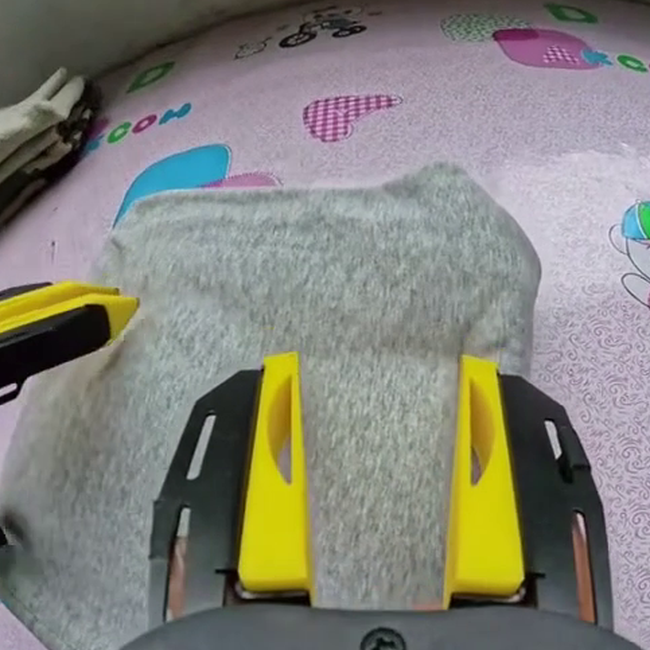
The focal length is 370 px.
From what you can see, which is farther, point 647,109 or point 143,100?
point 143,100

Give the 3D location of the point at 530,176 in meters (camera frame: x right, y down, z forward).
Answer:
(0.173, -0.132, 0.279)

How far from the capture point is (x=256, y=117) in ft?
1.350

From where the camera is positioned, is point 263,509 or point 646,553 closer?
point 263,509

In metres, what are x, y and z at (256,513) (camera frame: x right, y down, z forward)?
(-0.015, 0.037, 0.070)

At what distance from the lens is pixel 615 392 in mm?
189

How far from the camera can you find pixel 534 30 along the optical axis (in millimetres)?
401

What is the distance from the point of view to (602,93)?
31.2 centimetres

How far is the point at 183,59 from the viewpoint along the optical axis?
0.588 meters

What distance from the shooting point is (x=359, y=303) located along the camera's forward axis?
0.207 meters

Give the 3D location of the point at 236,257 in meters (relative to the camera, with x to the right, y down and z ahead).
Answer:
(-0.057, -0.043, 0.236)

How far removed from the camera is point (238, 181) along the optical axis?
361 millimetres

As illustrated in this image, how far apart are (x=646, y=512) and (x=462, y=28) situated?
24.13 inches

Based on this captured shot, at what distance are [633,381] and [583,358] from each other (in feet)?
0.127

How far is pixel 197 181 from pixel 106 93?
518mm

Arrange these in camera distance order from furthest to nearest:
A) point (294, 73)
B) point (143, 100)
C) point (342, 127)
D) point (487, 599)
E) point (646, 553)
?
1. point (143, 100)
2. point (294, 73)
3. point (342, 127)
4. point (646, 553)
5. point (487, 599)

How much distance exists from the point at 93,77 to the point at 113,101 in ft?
0.851

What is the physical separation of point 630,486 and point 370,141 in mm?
357

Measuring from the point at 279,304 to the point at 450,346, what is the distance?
0.100 metres

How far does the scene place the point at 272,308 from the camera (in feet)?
0.718

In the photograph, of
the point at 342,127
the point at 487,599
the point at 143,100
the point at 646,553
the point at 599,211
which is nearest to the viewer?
the point at 487,599

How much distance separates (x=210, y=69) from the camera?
527mm

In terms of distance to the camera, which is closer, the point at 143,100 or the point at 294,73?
the point at 294,73
